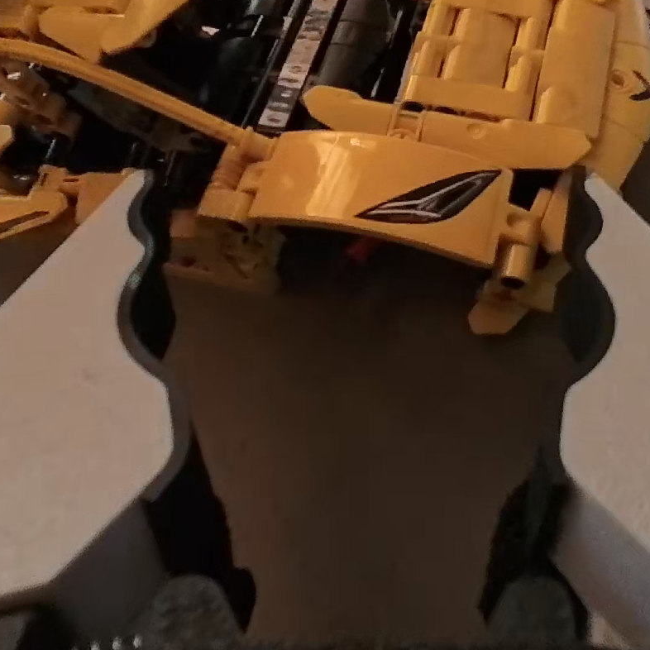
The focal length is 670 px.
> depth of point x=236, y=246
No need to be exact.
0.17 meters
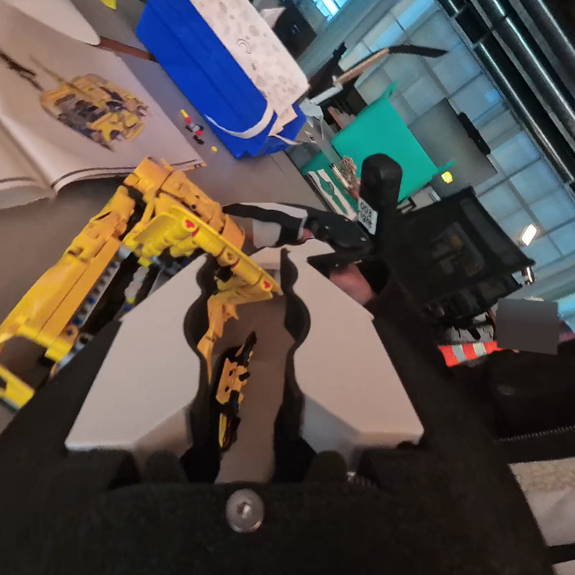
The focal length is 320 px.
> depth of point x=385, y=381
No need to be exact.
0.08 meters
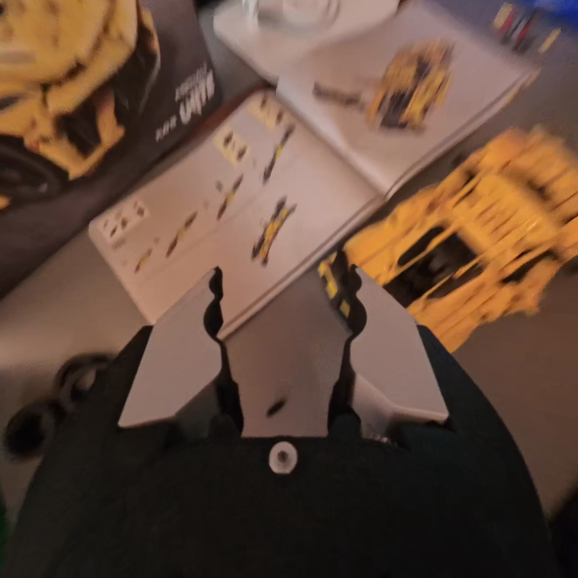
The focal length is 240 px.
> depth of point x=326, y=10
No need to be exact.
0.33 meters
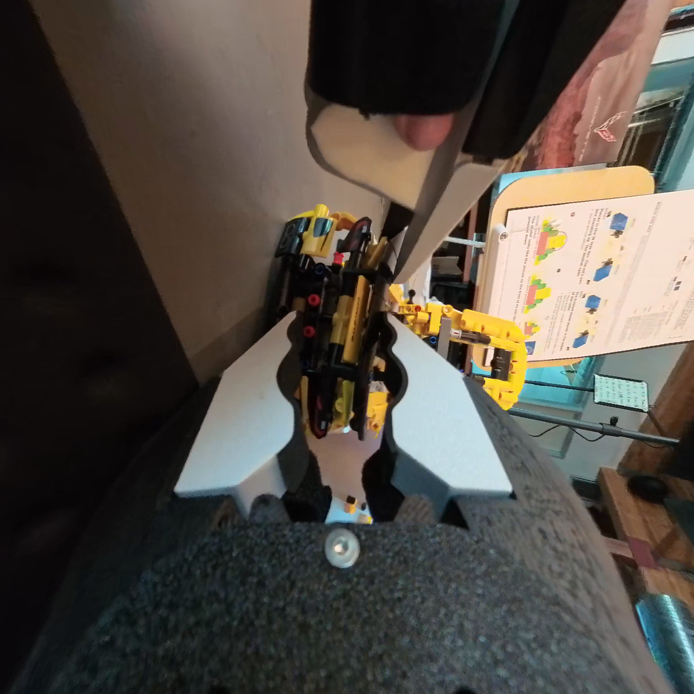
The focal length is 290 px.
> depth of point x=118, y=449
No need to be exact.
0.08 meters
